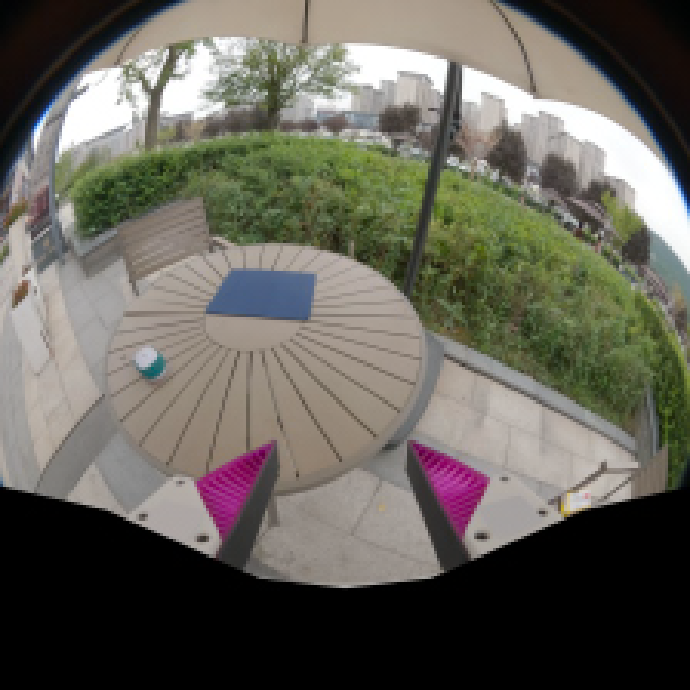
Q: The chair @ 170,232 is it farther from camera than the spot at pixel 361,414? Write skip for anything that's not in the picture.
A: yes
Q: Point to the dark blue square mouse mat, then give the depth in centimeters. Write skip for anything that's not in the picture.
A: 263,297, 63.7 centimetres
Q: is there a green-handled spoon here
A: no
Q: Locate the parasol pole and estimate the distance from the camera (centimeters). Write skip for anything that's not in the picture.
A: 429,192, 87.9 centimetres
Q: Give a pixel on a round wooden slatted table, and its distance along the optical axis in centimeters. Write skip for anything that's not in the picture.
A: 294,386, 47.0 centimetres
